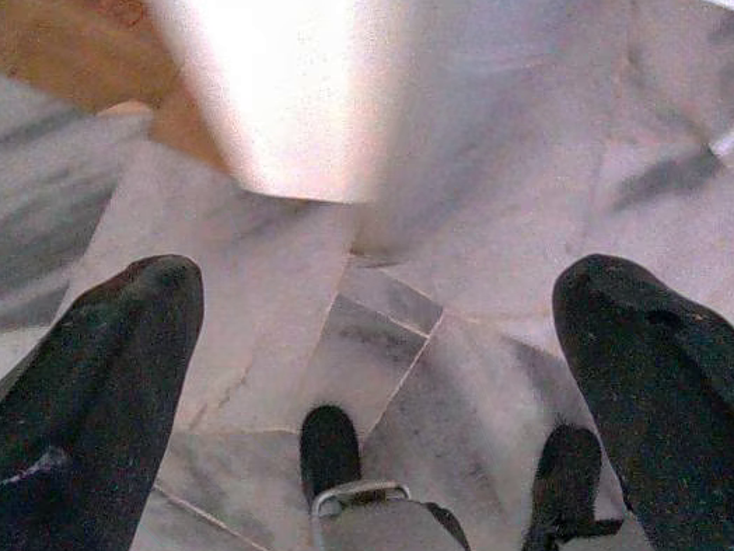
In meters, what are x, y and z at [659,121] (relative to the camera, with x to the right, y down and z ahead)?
(0.393, -0.208, 0.764)

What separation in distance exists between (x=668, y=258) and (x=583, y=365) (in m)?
0.73

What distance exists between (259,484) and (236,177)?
0.38m

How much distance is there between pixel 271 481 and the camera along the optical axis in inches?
26.28

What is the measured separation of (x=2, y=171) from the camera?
2.320ft

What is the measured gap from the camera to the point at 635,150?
29.71 inches

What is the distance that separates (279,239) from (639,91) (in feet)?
1.73

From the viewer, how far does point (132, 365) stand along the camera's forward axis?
0.231 ft

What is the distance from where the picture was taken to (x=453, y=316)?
0.70 metres

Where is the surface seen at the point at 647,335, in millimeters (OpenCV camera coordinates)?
(37, 8, 76)

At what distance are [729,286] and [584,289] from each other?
2.524 ft

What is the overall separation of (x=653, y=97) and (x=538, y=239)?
263 millimetres

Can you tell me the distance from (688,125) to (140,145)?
2.397ft

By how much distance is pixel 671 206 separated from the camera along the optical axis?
746 mm

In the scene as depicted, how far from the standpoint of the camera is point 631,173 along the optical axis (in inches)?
29.50

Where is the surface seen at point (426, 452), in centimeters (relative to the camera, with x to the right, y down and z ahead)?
(7.0, 20.9, 67.9)

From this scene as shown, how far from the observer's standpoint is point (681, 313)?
0.08m

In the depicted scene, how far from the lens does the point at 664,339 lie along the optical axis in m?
0.07
